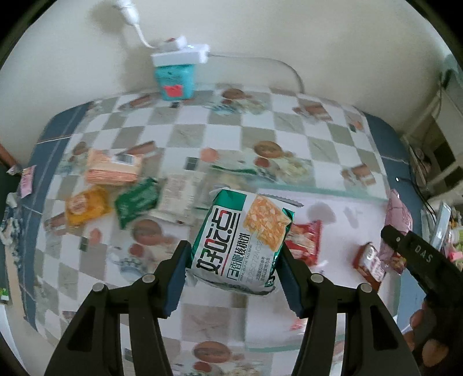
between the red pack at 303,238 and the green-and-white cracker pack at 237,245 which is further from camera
the red pack
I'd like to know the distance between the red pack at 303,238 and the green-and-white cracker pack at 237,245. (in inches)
about 5.7 inches
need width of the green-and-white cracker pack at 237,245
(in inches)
about 1.9 inches
